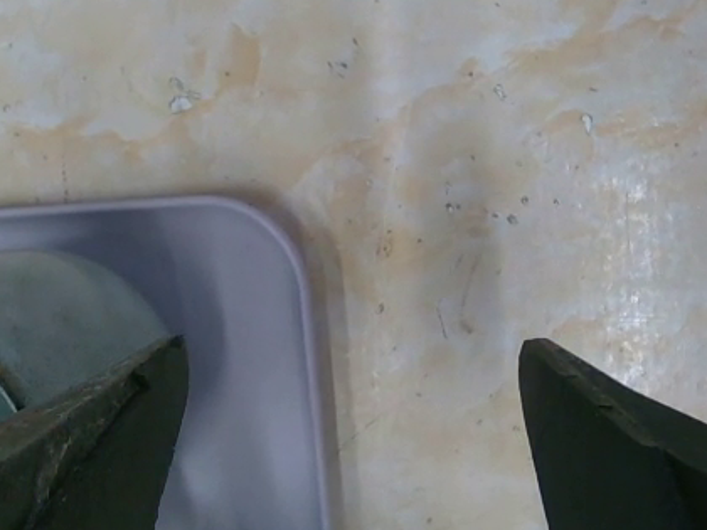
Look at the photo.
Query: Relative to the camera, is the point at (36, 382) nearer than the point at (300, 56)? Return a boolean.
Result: True
